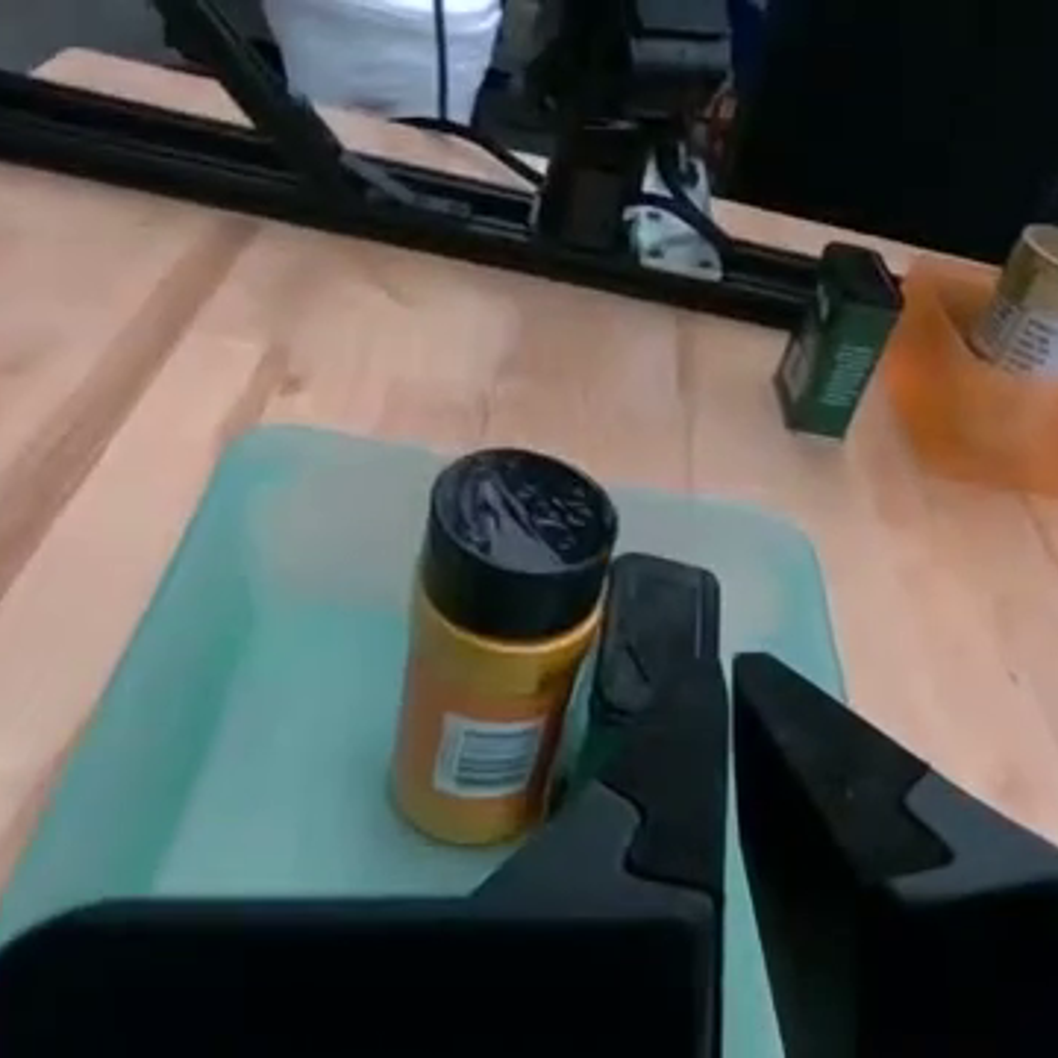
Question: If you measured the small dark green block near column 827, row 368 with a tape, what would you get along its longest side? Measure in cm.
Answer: 9.3 cm

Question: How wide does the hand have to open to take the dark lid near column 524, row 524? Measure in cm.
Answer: 4.1 cm

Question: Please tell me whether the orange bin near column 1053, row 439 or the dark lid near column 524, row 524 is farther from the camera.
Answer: the orange bin

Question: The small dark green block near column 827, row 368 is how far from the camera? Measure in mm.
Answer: 464 mm

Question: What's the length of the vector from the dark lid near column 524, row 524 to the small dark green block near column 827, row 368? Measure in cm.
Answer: 28.6 cm

